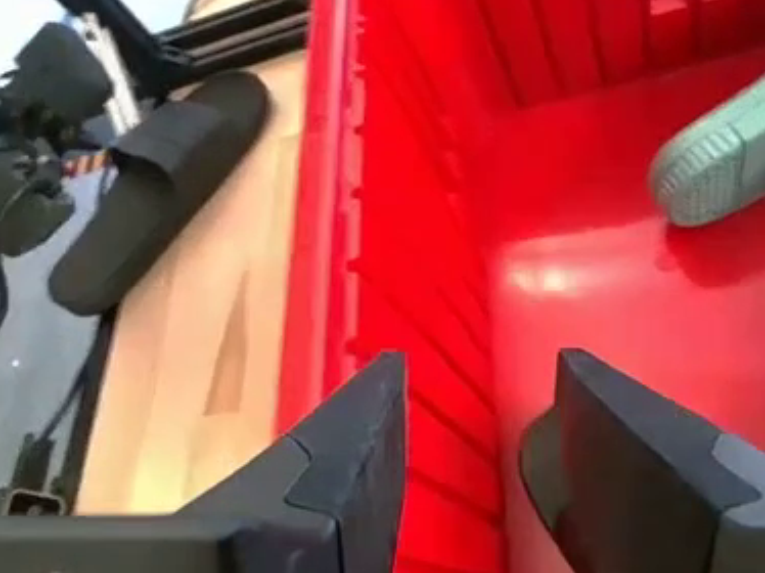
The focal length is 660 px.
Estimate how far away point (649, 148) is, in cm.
44.1
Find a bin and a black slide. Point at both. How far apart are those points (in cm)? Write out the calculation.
Bin: pixel (543, 23), depth ~ 42.8 cm
Black slide: pixel (178, 152), depth ~ 54.0 cm
Offset across the image ~ 28.5 cm
Depth offset = 54.0 - 42.8 = 11.2 cm
Total distance = sqrt(offset across the image**2 + depth offset**2) = sqrt(28.5**2 + 11.2**2) = 30.6 cm
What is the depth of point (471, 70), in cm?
45.4
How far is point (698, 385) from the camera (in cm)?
36.1
